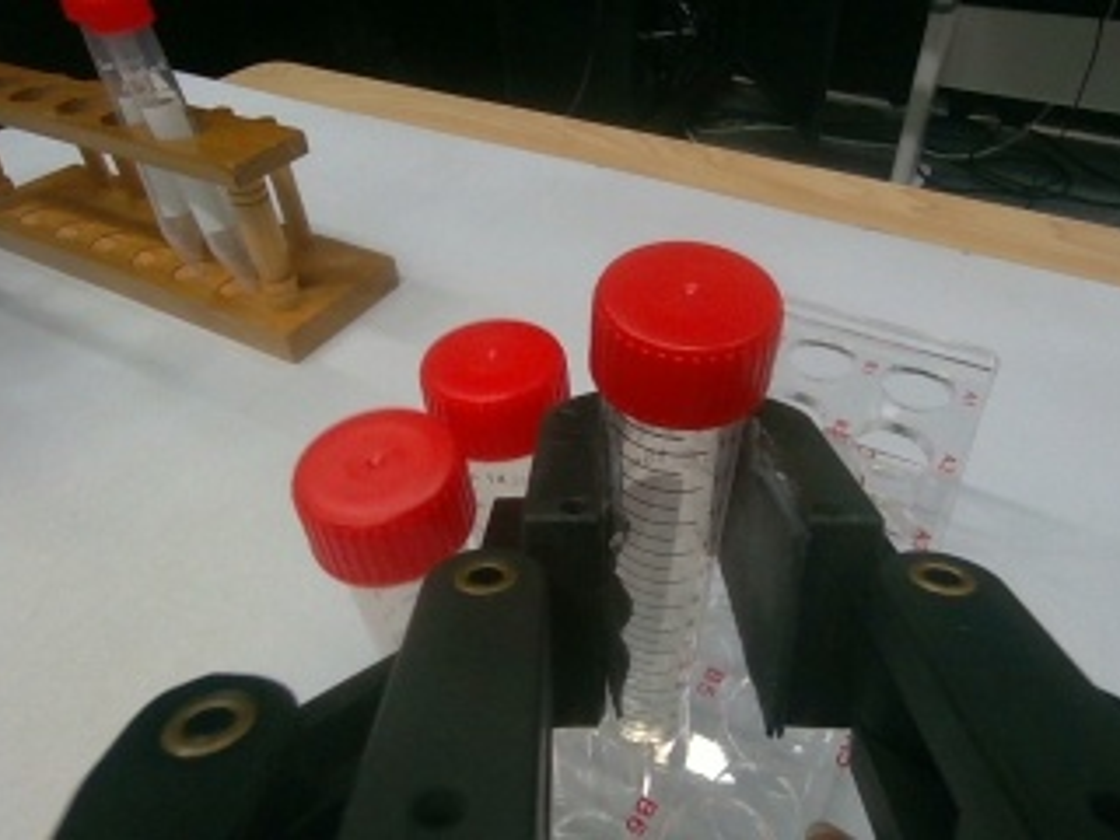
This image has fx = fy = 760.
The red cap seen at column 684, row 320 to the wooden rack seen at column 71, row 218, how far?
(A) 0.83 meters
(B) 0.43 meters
(B)
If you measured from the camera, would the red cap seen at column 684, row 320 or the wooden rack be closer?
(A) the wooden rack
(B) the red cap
(B)
